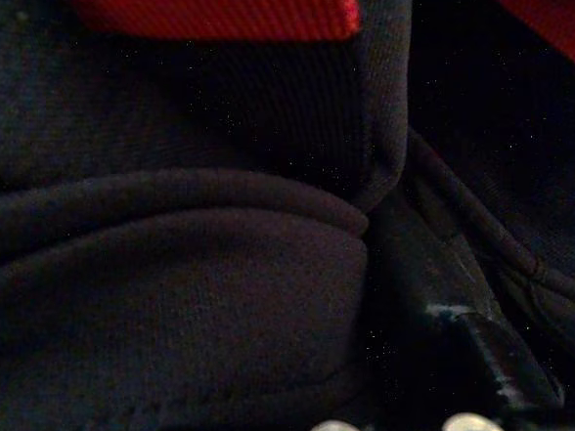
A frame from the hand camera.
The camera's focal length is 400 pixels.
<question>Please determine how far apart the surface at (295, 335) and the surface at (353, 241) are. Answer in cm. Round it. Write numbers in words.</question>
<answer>Two centimetres.</answer>
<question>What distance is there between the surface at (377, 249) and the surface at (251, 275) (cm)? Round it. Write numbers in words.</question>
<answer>Two centimetres.</answer>
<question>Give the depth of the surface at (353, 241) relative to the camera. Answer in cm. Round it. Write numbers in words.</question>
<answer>Six centimetres.</answer>
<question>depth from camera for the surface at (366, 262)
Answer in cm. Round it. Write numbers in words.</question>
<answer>Seven centimetres.</answer>
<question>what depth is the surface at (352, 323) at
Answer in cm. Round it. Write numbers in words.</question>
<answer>Six centimetres.</answer>
